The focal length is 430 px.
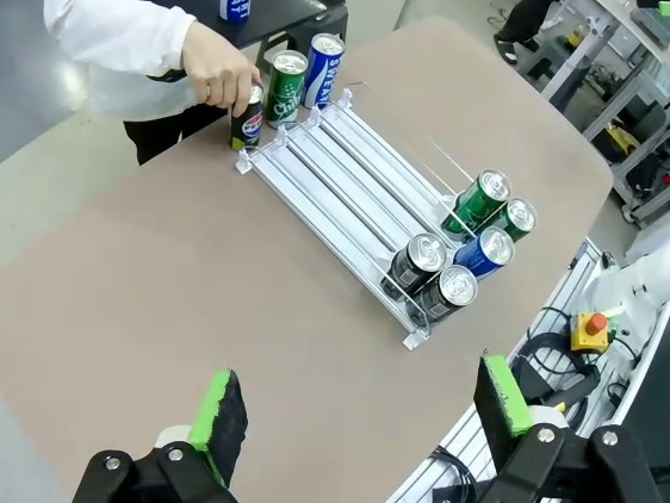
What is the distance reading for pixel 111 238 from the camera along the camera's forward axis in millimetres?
564

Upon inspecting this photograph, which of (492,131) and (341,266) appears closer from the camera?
(341,266)

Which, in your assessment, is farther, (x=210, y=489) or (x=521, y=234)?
(x=521, y=234)

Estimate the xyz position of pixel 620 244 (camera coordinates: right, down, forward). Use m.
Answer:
(1.506, -0.049, 1.929)

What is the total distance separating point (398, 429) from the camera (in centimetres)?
54.6

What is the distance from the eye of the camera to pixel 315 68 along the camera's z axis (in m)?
0.63

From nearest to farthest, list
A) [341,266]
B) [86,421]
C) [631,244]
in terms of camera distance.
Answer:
[86,421] → [341,266] → [631,244]

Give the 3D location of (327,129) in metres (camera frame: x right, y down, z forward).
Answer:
(-0.013, -0.208, 0.711)

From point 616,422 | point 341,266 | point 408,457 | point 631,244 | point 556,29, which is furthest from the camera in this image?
point 556,29

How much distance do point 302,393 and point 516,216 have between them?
0.37 metres

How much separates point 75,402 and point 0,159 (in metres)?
1.65

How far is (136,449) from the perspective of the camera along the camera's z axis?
1.519ft

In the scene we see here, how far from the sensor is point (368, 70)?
79.8 cm

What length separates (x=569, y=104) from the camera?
7.381 feet

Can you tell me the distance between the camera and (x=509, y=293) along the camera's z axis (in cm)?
66.5

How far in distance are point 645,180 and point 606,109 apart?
529mm

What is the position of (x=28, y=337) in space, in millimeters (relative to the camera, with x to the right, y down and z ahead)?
(-424, 115, 480)

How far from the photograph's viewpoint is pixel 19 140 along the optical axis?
1535 millimetres

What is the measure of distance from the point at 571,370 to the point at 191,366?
0.75 m

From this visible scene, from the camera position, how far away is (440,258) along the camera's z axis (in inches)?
20.32

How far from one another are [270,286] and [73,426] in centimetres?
33.3

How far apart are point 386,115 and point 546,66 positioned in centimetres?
189.4

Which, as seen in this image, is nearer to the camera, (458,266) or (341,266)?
(458,266)
